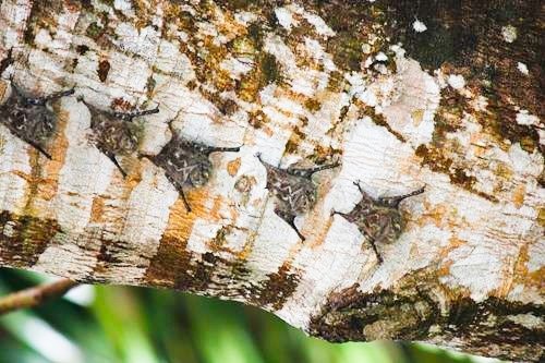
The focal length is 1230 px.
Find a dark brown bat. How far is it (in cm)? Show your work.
Position in the image: (378, 217)
Endpoints: (331, 214), (423, 192)
Apparent size = √((423 − 331)² + (214 − 192)²) = 95 px
Actual size ≈ 6.0 cm
Distance from the camera = focal length × actual size / apparent size = 1230 × 6.0 / 95 = 77.7 cm
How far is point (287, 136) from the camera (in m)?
0.773
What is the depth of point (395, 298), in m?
0.804
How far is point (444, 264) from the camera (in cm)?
79.7
